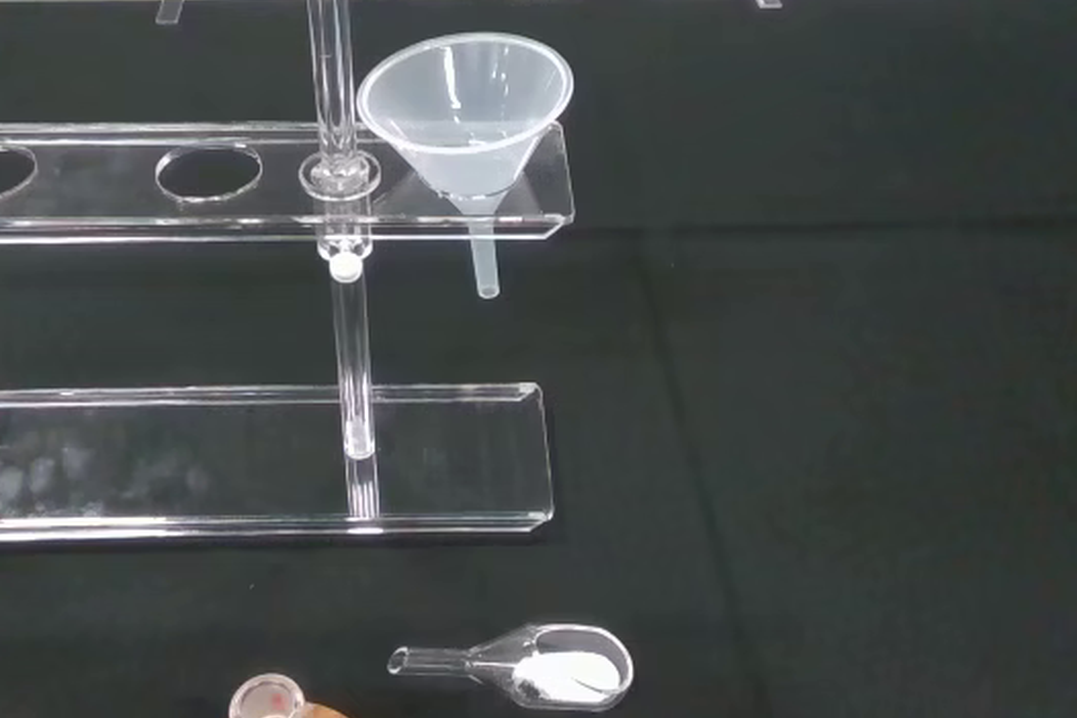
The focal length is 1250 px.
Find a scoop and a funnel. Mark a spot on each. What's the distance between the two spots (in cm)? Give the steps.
Scoop: pixel (535, 671), depth ≈ 54.8 cm
Funnel: pixel (465, 121), depth ≈ 55.3 cm
Difference across the image ≈ 24.4 cm
Depth difference = 55.3 - 54.8 = 0.5 cm
Total distance = √(difference across the image² + depth difference²) = √(24.4² + 0.5²) = 24.4 cm
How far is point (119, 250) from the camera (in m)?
0.793
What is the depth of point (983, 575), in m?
0.604
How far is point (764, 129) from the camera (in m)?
0.905
